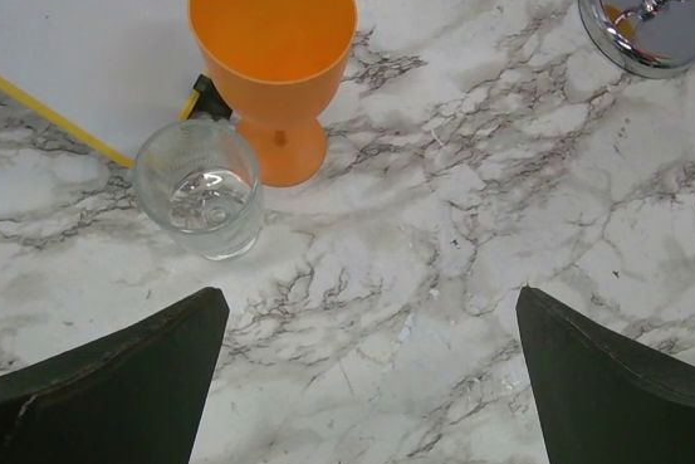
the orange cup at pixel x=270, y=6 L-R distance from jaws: left 7 cm
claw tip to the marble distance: 32 cm
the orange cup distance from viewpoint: 29 cm
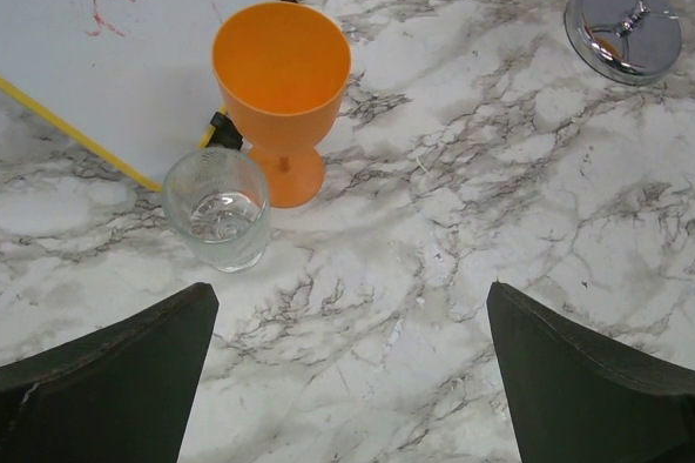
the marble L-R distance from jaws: right 13 cm
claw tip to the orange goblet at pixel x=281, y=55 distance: 23 cm
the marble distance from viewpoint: 48 cm
